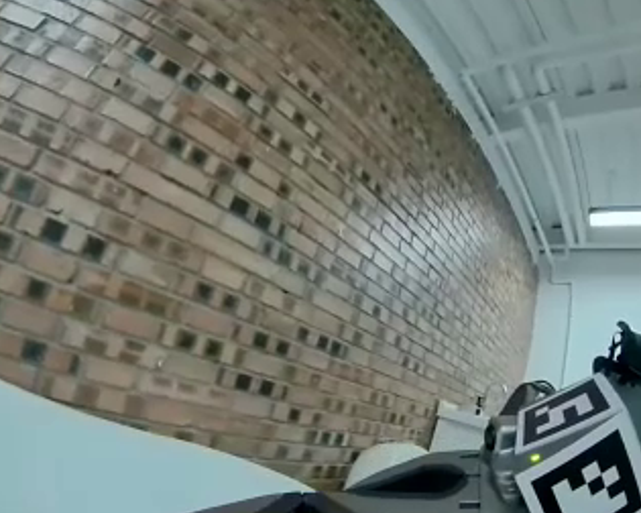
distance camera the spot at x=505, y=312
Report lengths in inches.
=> 86.0
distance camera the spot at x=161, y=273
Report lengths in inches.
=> 24.7
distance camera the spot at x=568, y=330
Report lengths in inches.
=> 103.9
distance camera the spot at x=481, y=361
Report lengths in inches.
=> 70.9
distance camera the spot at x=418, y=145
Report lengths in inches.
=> 56.5
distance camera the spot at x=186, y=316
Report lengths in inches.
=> 25.7
